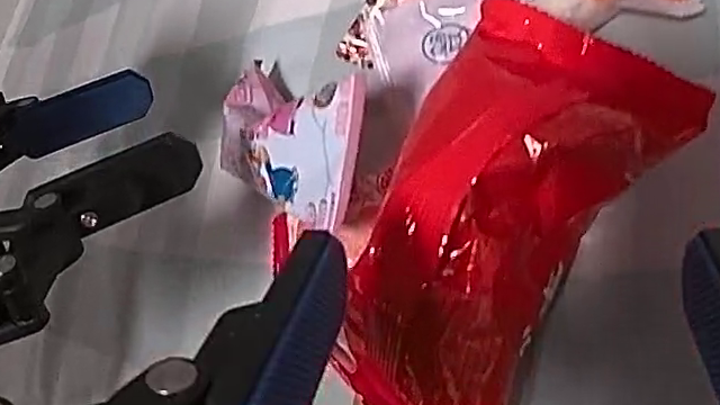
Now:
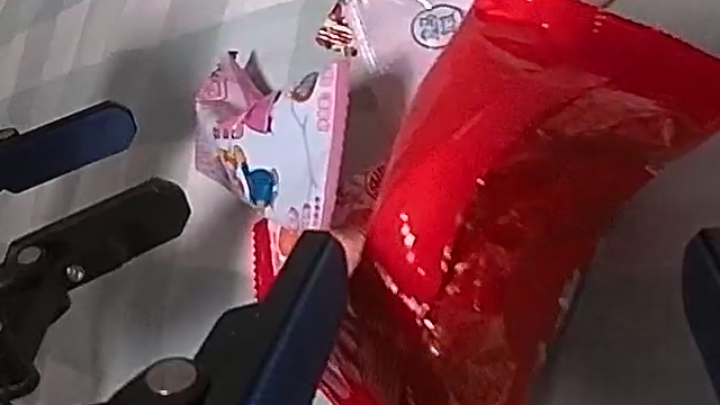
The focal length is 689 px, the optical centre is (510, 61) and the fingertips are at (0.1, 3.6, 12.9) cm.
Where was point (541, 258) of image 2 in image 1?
[527, 250]
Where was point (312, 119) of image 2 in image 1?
[330, 124]
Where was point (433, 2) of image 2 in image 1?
[442, 22]
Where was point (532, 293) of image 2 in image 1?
[519, 280]
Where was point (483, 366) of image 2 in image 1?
[472, 340]
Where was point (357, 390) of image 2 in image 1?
[361, 362]
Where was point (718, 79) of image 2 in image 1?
[688, 98]
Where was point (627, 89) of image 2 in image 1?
[607, 105]
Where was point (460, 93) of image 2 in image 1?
[461, 105]
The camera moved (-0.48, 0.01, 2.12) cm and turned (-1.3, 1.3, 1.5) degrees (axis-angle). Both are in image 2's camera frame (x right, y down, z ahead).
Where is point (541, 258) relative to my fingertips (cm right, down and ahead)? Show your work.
Same point in image 1: (527, 250)
Lens distortion: small
Corrected for the turn = (527, 250) rotated by (1.3, -1.3, -1.5) degrees = (516, 233)
Disparity in x = 516 − 541 = -25 px
Pixels from centre = 516 − 510 = 6 px
Depth = (focal length × move right − pixels from centre × move ahead) ÷ disparity = (689 × (-0.48) − 6 × 2.12) ÷ (-25) = (-330.72 − 12.72) ÷ (-25) = -343.44 ÷ (-25) = 13.7 cm
Right of the camera ≈ 0.6 cm
Down from the camera ≈ 4.1 cm
Offset = (right, down, depth) − fingertips = (0.6, 4.1, 13.7) − (0.1, 3.6, 12.9) = (0.5, 0.5, 0.8) cm
Between the fingers? maybe
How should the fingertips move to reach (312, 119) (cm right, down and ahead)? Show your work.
Same point in image 1: (330, 124)
Lens distortion: small
Corrected for the turn = (330, 124) rotated by (1.3, -1.3, -1.5) degrees = (315, 114)
Disparity in y = 114 − 119 = -5 px, too small to triangulate
Depth by eye ≈ 17.5 cm
Right of the camera ≈ -5.2 cm
Down from the camera ≈ 1.5 cm
Offset = (right, down, depth) − fingertips = (-5.2, 1.5, 17.5) − (0.1, 3.6, 12.9) = (-5.3, -2.1, 4.6) cm
Between the fingers? no
